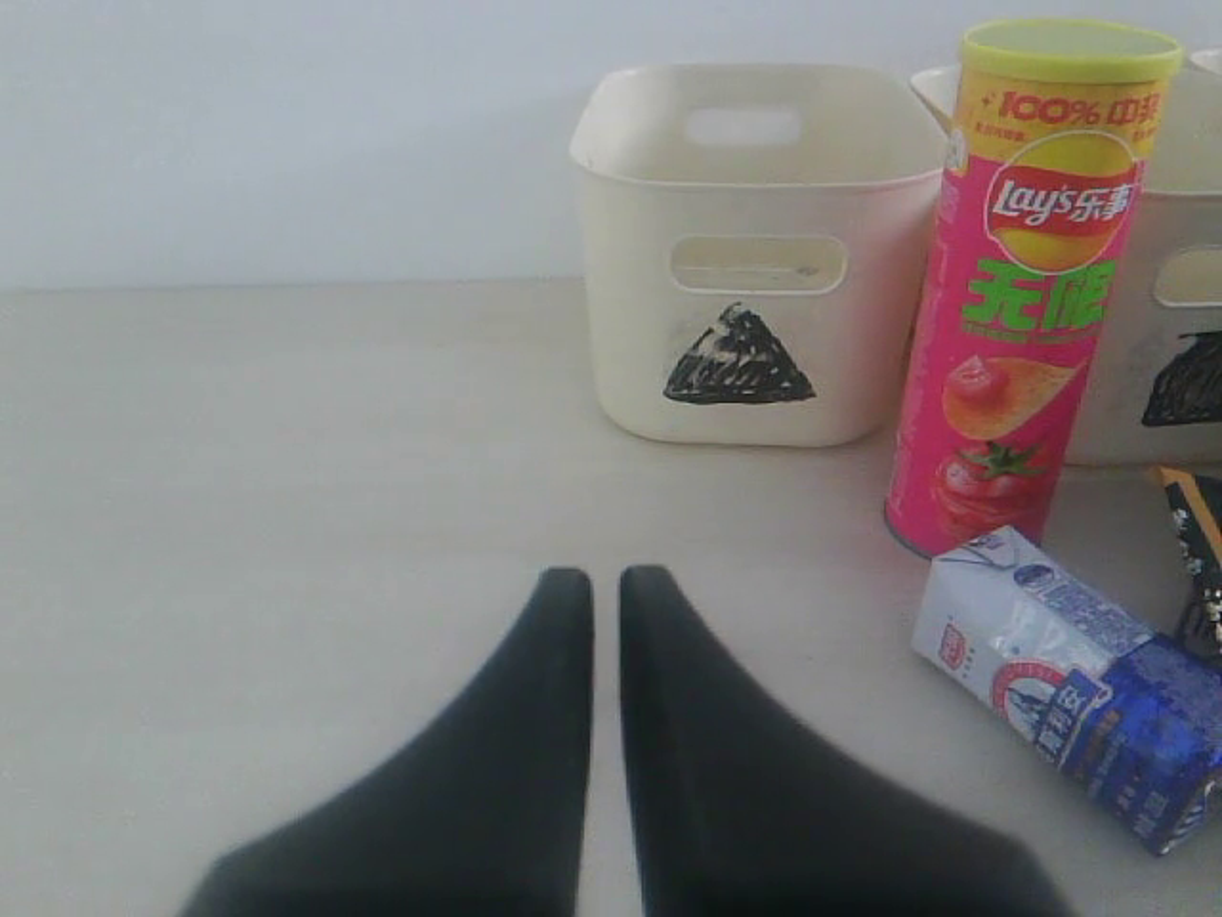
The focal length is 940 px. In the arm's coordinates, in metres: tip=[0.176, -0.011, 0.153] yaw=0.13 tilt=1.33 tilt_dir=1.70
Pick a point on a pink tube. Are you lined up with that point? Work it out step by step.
Pink tube: at (1032, 287)
Going straight down, the gripper lands: below the picture
Gap right in the picture ≈ 0.152 m
Gap up in the picture ≈ 0.229 m
Picture right, in the arm's axes = (cos(yaw), sin(yaw)) = (cos(0.13), sin(0.13)) = (0.992, 0.130)
Picture up, in the arm's axes = (-sin(yaw), cos(yaw)) = (-0.130, 0.992)
Move = gap right × picture right + gap up × picture up = 0.152 × (0.992, 0.130) + 0.229 × (-0.130, 0.992) = (0.121, 0.247) m
New position = tip + move = (0.176, -0.011) + (0.121, 0.247) = (0.297, 0.236) m
Length of the move = √(0.121² + 0.247²) = 0.275 m
Lined up (within 0.02 m)? 0.275 ≥ 0.02, so no
